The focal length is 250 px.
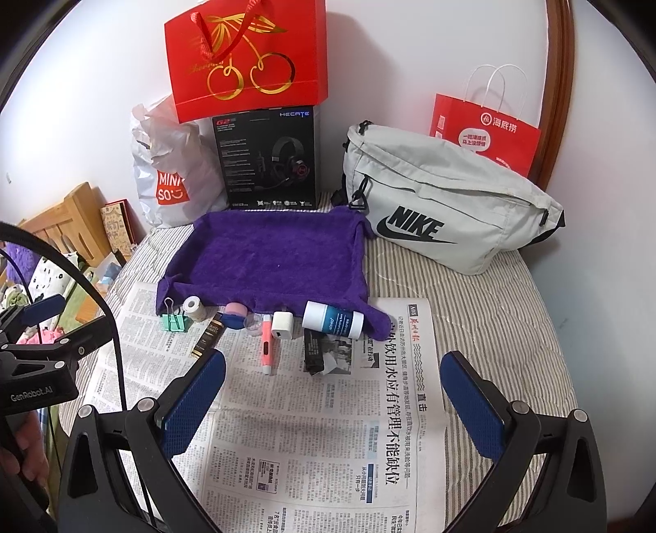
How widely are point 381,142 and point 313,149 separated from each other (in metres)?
0.138

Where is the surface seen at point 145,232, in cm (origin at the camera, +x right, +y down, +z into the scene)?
(-70.5, -17.3, 74.3)

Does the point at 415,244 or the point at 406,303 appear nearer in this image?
the point at 406,303

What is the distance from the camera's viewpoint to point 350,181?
1.428ft

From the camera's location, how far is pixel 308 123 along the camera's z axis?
401mm

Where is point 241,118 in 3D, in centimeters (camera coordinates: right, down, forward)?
(-17.7, -30.9, 39.2)

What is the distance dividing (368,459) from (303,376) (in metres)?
0.131

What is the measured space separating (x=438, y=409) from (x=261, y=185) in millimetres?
520

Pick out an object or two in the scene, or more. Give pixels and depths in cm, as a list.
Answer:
- bottle [333, 320]: 31.0 cm
- tray [267, 254]: 44.1 cm

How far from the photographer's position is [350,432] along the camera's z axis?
24.4 centimetres

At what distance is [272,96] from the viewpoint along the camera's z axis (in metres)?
0.351

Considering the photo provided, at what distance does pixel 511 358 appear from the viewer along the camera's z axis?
299 mm

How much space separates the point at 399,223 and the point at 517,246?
223mm

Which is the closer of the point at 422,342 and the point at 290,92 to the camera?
the point at 422,342

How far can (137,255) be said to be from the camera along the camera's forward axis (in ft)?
1.507

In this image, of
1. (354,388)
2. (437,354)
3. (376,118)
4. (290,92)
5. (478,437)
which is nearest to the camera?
(478,437)

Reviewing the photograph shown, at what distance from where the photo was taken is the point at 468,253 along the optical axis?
37.6 centimetres

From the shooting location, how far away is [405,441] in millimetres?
235
